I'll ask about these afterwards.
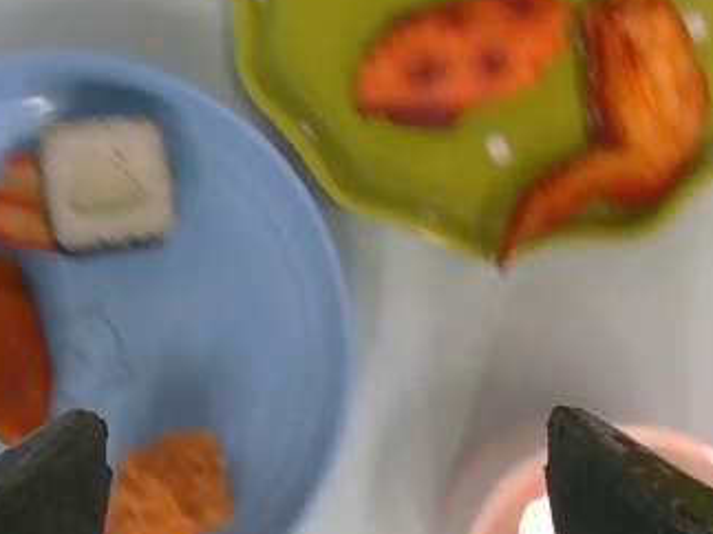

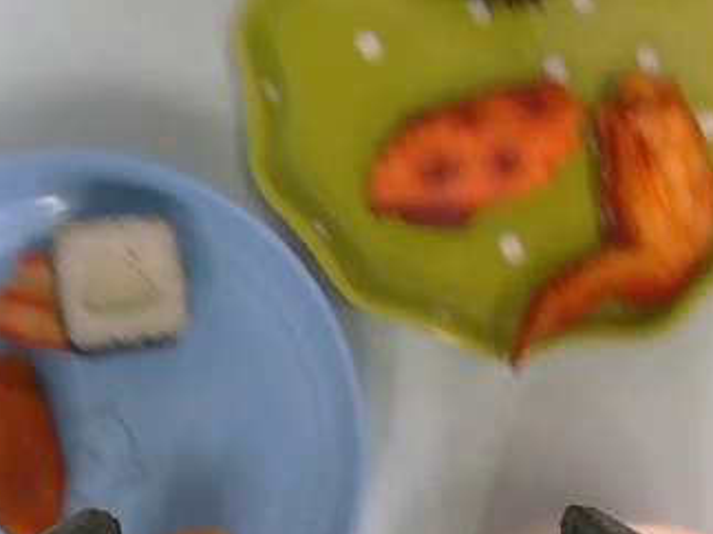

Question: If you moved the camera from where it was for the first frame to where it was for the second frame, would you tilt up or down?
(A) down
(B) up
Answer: B

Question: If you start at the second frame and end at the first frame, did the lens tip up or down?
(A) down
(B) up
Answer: A

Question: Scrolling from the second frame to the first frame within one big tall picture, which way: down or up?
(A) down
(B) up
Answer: A

